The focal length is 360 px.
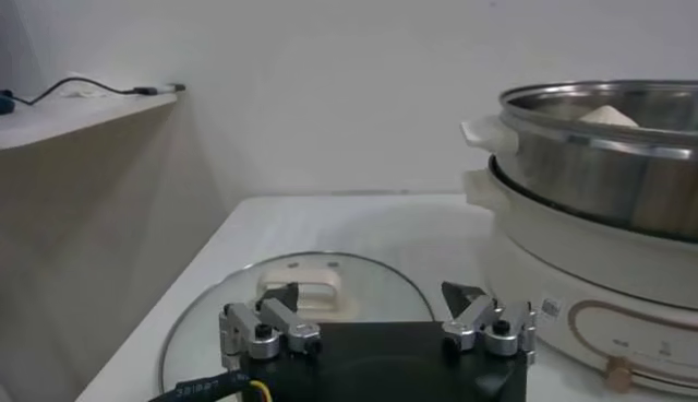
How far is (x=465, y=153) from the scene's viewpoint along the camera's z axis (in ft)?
2.160

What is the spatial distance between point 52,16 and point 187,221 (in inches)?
16.83

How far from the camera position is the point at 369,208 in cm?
65.0

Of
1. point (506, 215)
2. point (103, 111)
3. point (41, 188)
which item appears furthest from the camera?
point (41, 188)

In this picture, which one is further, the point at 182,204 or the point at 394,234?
the point at 182,204

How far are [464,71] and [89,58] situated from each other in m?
0.671

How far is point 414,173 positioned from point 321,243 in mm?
246

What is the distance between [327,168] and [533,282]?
44.7 centimetres

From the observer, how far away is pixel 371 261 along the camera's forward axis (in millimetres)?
481

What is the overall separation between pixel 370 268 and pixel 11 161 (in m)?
0.797

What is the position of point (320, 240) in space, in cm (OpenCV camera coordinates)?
(-5.0, 5.6, 55.2)

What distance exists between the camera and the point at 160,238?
0.790m

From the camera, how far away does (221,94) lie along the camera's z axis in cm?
65.5

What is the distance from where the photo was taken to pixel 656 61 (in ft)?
1.871

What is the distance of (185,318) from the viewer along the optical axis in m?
0.407

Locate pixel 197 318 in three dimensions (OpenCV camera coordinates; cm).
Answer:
(-17.6, 12.9, 40.6)

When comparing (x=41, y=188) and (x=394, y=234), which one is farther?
(x=41, y=188)

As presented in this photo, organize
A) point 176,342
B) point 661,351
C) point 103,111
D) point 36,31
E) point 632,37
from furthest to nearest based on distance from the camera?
point 36,31 > point 632,37 > point 103,111 > point 176,342 > point 661,351

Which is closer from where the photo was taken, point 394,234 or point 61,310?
point 394,234

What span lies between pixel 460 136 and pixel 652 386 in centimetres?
45.4

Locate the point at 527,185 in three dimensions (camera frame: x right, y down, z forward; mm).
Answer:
(151, -17, 308)

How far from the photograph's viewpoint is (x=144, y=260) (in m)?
0.817

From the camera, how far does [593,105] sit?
43.4 cm
